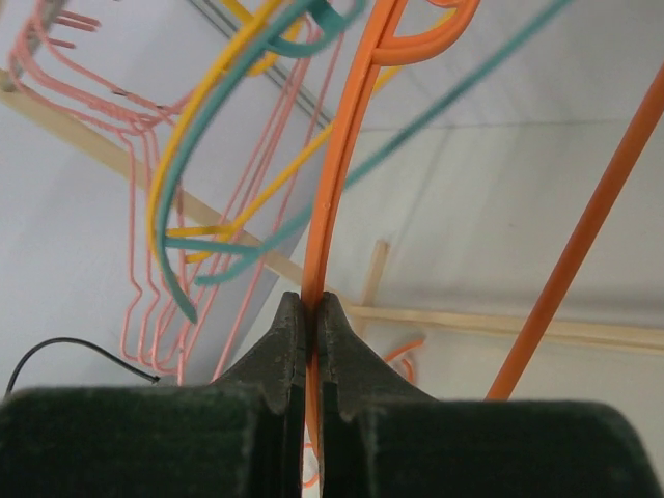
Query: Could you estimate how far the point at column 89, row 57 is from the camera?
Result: The camera is 73 centimetres from the point at column 89, row 57.
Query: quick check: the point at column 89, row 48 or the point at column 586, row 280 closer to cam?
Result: The point at column 586, row 280, it seems.
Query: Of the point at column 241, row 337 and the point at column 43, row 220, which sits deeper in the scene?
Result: The point at column 241, row 337 is the more distant one.
